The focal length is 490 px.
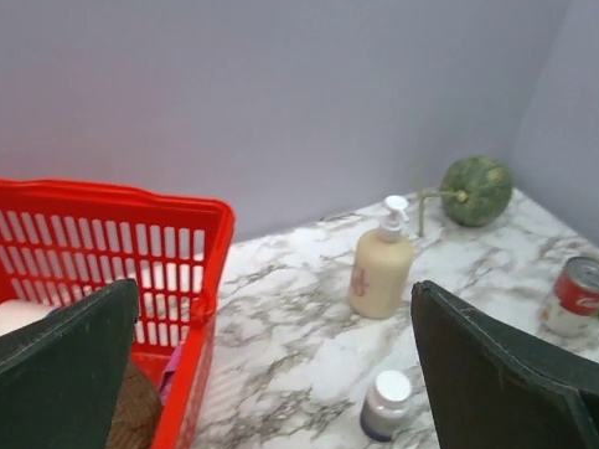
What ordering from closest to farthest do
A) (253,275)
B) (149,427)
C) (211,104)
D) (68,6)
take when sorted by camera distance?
1. (149,427)
2. (68,6)
3. (211,104)
4. (253,275)

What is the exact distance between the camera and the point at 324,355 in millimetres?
653

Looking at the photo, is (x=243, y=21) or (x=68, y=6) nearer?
(x=68, y=6)

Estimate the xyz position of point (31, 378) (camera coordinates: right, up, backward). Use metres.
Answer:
(-0.051, -0.029, -0.090)

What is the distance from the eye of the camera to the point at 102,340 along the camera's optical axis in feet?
0.406

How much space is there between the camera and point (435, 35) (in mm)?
750

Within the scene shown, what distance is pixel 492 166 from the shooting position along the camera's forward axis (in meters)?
0.820

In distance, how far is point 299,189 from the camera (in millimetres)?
815

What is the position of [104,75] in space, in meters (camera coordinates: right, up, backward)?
(-0.225, 0.173, -0.558)

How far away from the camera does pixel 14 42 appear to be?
0.495 metres

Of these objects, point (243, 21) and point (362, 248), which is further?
point (362, 248)

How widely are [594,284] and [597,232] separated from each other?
12.13 inches

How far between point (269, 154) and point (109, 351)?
629 mm

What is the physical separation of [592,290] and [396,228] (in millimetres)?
277

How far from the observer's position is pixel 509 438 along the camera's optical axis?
0.082 metres

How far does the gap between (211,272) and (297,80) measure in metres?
0.365

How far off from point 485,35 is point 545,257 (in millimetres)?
385

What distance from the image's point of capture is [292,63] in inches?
26.11

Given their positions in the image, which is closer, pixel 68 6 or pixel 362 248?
pixel 68 6

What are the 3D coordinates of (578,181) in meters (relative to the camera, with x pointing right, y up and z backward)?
(0.523, 0.080, -0.912)

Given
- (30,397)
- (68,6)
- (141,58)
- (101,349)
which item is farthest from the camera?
(141,58)

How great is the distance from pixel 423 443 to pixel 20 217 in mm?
523

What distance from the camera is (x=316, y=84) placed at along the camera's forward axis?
0.704 metres
